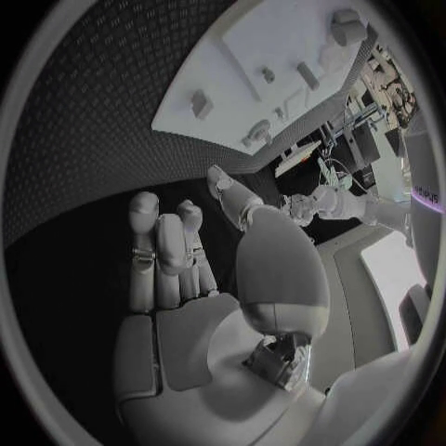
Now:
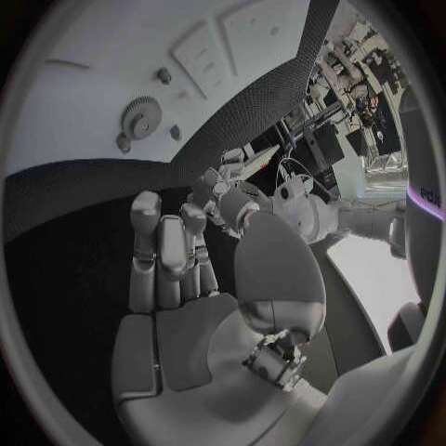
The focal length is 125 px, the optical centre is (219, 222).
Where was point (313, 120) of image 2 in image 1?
[352, 119]
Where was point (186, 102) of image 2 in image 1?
[278, 122]
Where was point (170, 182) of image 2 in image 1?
[242, 169]
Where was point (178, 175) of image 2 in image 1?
[249, 164]
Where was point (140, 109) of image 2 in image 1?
[261, 125]
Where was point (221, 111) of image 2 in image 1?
[291, 124]
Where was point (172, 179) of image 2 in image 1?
[244, 167]
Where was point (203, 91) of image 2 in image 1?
[289, 117]
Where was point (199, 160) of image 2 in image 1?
[265, 154]
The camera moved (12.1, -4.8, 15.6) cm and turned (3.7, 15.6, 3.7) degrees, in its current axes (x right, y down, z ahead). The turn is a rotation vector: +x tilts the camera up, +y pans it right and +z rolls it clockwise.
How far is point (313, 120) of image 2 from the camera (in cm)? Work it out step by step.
Same point in image 1: (352, 119)
Lens distortion: too large to triangulate
Estimated depth ≈ 75.1 cm
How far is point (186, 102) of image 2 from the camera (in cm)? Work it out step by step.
Same point in image 1: (278, 122)
Lens distortion: too large to triangulate
Estimated depth ≈ 17.0 cm
